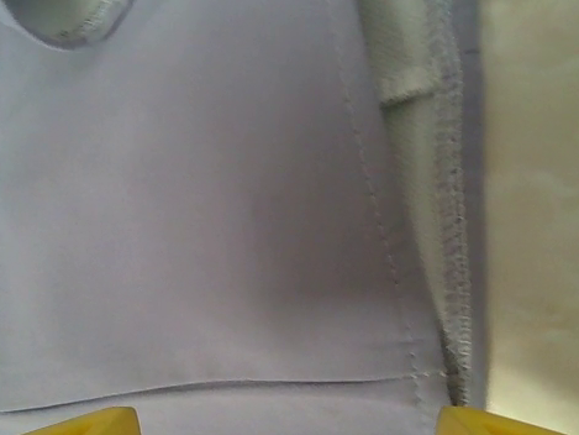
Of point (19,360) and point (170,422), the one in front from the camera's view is point (170,422).
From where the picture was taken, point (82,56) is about 16.7 cm away.
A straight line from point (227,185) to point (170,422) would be 7.9 cm long.
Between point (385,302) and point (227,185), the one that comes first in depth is point (385,302).
